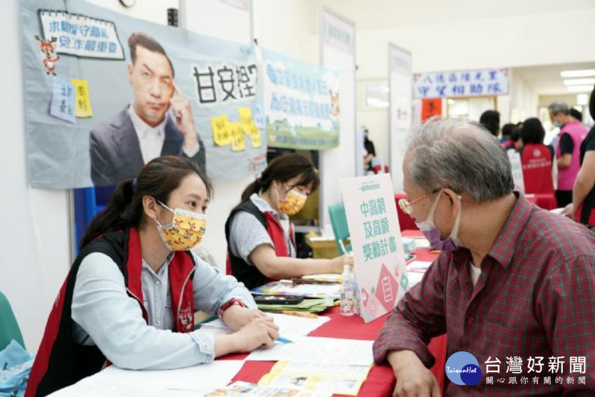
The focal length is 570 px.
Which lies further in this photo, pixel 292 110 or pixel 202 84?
pixel 292 110

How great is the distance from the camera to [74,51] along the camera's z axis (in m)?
2.93

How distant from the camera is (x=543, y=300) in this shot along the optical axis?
47.0 inches

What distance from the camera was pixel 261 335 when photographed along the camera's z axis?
5.24ft

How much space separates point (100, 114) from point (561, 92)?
16490 millimetres

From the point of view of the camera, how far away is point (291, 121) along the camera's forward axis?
16.8ft

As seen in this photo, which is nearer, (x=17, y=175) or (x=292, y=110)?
(x=17, y=175)

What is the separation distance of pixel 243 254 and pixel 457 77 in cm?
687

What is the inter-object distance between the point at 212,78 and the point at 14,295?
2.03 m

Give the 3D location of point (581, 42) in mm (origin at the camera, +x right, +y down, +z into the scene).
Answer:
(4060, -2227, 8086)

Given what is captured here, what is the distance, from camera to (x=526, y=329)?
125 cm

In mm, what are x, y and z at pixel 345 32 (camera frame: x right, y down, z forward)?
(476, -1644, 5613)

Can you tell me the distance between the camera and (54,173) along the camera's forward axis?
290 cm

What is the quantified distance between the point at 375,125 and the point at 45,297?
723cm

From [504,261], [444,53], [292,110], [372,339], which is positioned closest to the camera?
[504,261]

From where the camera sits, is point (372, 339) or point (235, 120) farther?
point (235, 120)

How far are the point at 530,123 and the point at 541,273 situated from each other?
5.48m

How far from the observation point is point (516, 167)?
18.5 feet

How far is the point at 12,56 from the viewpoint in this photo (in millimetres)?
2727

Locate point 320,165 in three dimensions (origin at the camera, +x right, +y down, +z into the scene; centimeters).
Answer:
(23, -32, 564)

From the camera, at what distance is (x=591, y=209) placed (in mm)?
3197

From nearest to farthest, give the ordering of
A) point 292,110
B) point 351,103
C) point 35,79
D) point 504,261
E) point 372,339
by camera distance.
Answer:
1. point 504,261
2. point 372,339
3. point 35,79
4. point 292,110
5. point 351,103

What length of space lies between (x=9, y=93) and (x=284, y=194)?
1.41m
